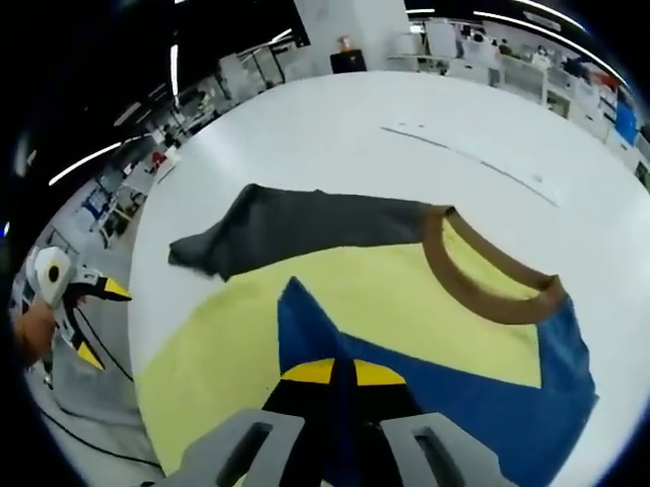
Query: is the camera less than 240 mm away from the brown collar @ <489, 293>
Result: yes
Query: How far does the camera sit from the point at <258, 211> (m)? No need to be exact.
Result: 0.24 m
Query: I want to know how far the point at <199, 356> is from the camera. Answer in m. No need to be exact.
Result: 0.16 m
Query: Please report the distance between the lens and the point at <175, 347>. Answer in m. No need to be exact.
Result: 0.18 m
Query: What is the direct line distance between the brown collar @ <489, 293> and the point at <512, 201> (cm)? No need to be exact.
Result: 11 cm
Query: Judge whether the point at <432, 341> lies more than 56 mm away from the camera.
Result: yes
